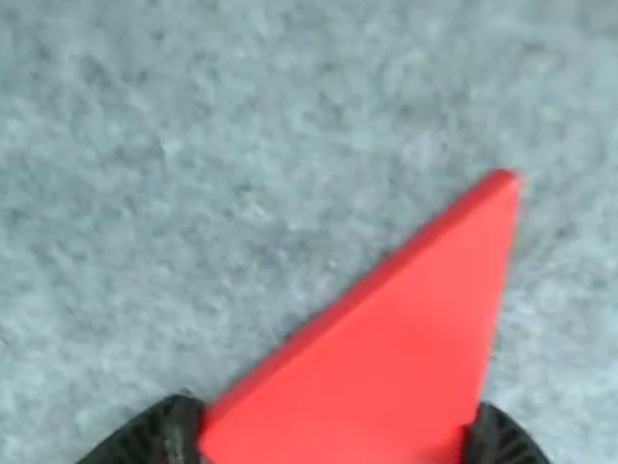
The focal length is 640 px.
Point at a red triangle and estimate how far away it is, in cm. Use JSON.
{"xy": [342, 429], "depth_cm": 11.3}
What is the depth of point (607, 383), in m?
0.115
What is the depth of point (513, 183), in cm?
9.8
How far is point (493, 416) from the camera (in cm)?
11.3
